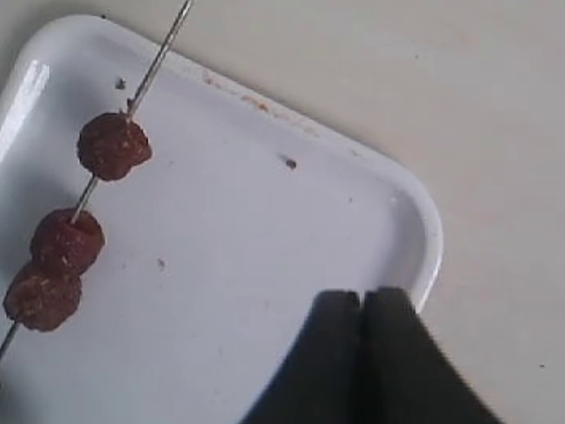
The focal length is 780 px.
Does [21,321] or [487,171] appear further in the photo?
[21,321]

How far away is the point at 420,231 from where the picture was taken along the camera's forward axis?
29.0cm

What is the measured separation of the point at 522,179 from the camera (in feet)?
0.916

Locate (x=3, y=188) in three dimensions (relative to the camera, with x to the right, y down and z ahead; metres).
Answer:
(-0.118, -0.011, 0.349)

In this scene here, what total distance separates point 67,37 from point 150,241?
92 millimetres

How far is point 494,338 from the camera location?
0.930ft

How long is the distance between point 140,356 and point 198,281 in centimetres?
3.8

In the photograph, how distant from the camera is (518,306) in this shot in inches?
11.05

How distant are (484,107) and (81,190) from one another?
16.9cm

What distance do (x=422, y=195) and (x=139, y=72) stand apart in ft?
0.422

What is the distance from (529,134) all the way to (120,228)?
0.551 feet

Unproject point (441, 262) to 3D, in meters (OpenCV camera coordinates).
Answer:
(0.059, 0.019, 0.289)

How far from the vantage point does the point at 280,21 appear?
308 millimetres

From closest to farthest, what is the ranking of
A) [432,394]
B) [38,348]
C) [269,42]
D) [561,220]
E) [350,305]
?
[432,394] < [350,305] < [561,220] < [269,42] < [38,348]

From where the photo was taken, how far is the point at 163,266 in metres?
0.325

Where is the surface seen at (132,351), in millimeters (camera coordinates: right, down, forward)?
(-59, 55, 330)

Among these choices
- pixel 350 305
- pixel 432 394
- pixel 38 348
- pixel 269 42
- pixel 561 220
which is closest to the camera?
pixel 432 394

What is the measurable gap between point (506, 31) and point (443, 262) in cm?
8.9

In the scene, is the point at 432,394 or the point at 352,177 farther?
the point at 352,177

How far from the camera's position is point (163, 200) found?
0.325 m

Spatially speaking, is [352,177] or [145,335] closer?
[352,177]

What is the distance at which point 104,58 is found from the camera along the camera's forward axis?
33.2cm

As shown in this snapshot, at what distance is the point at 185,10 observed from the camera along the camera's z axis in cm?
31.9
